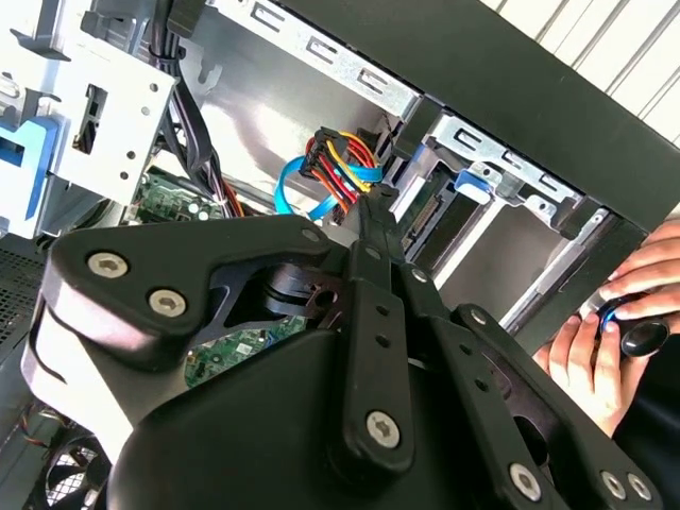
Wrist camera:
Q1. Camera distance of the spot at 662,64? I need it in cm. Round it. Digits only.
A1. 33

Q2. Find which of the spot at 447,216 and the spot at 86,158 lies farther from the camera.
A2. spot at 447,216

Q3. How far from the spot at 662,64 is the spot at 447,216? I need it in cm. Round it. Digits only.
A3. 27

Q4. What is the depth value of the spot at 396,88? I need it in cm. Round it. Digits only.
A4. 16

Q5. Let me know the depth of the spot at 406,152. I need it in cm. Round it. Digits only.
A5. 17

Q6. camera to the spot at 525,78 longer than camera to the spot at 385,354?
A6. yes

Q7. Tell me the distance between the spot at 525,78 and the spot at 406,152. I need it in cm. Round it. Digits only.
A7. 5

